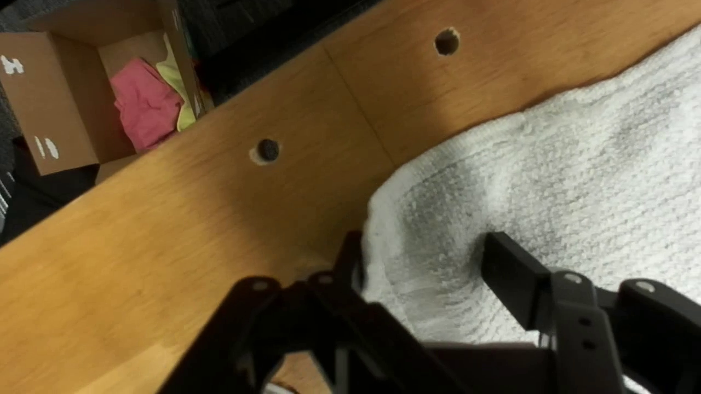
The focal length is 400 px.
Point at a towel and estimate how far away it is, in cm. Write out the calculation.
Location: (149, 103)
Edge pixels: (122, 121), (167, 84)
Size in pixels = √((167 − 122)² + (121 − 84)²) = 58 px
Actual size ≈ 14.7 cm
Depth = focal length × actual size ÷ size in pixels = 400 × 14.7 ÷ 58 = 101.4 cm
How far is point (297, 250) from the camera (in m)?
0.168
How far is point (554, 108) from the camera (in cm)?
15.7
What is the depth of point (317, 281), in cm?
12.2
